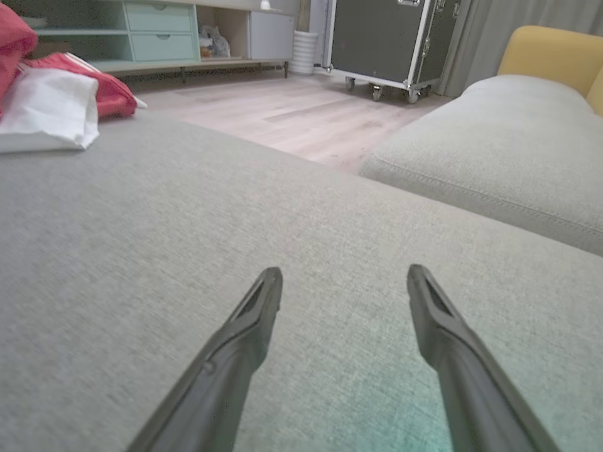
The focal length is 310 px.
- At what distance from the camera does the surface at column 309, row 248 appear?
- 7.2 in
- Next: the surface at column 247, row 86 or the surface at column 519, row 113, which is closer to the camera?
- the surface at column 519, row 113
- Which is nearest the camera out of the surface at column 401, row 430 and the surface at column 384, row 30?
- the surface at column 401, row 430
